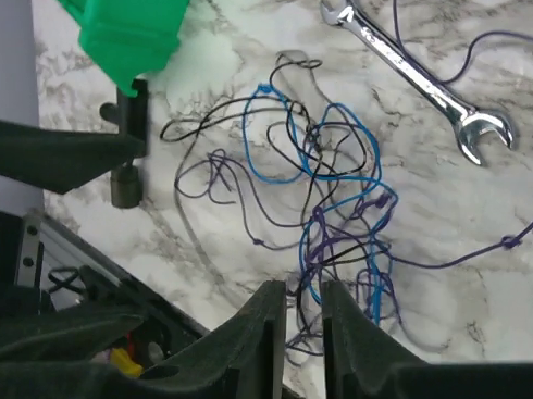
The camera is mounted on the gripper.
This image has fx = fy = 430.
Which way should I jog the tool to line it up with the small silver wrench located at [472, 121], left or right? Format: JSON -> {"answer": "right"}
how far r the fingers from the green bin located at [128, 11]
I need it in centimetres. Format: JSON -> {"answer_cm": 29.2}
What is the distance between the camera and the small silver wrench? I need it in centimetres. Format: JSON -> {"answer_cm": 22.5}
